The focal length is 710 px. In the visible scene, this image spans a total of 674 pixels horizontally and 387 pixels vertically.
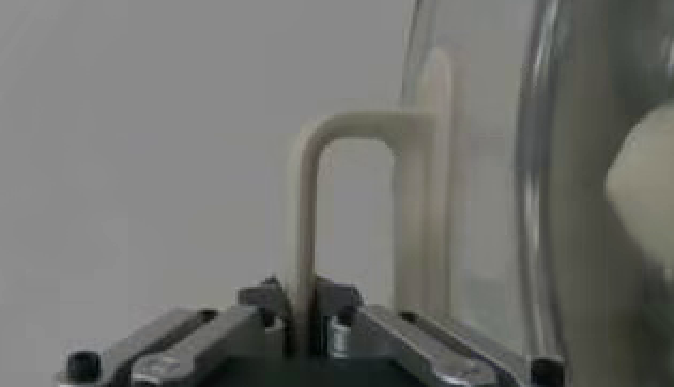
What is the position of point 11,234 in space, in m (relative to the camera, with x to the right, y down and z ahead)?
(-0.248, 0.031, 0.521)

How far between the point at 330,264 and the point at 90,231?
0.598ft

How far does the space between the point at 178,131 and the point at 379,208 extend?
0.532 ft

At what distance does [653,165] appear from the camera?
300 millimetres

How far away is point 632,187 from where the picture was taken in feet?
1.002

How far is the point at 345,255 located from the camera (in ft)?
1.747

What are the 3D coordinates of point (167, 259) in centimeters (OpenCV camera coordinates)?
(-12.7, 4.9, 52.4)

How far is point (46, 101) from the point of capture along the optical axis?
52.2cm

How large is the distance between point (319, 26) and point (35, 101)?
22.8cm

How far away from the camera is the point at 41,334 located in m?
0.521

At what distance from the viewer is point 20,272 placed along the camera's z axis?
521 millimetres

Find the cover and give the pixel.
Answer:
(587, 107)

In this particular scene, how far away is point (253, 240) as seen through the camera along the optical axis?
528 mm

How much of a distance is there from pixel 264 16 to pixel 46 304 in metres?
0.274

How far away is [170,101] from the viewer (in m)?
0.527
